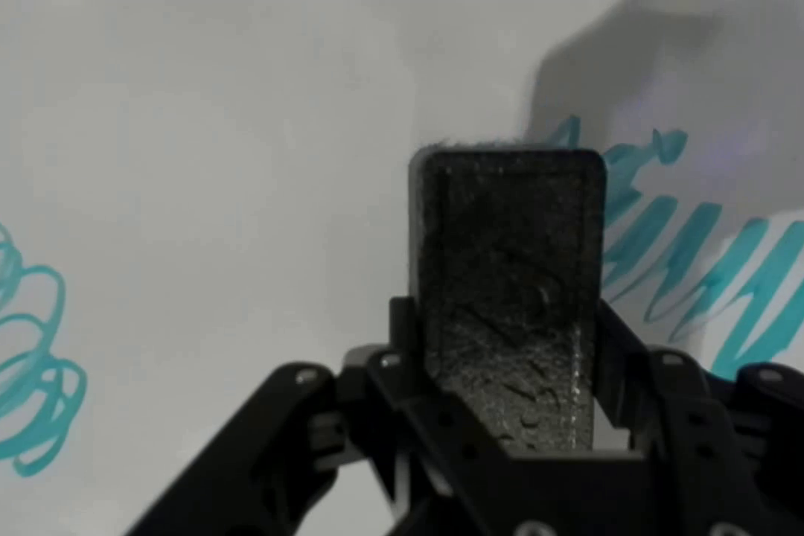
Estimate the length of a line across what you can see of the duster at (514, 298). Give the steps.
Actual size ≈ 4.8 cm
Edge pixels: (412, 294), (597, 303)
Size in pixels = √((597 − 412)² + (303 − 294)²) = 185 px
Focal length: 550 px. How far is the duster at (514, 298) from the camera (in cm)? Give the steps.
Distance from the camera = focal length × actual size ÷ size in pixels = 550 × 4.8 ÷ 185 = 14.3 cm
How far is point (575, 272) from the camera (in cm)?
14.2
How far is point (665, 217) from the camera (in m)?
0.20
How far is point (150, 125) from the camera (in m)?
0.20
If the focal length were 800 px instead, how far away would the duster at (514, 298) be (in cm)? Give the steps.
Distance from the camera = focal length × actual size ÷ size in pixels = 800 × 4.8 ÷ 185 = 20.8 cm
